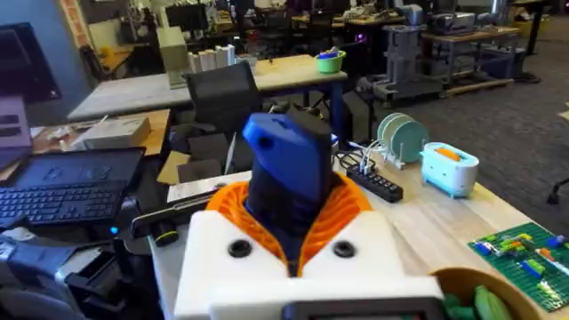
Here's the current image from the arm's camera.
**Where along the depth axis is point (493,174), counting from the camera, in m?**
2.291 meters or so.

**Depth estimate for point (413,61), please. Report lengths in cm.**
The depth is 367.5 centimeters.

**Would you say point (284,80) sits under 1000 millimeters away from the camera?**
No.

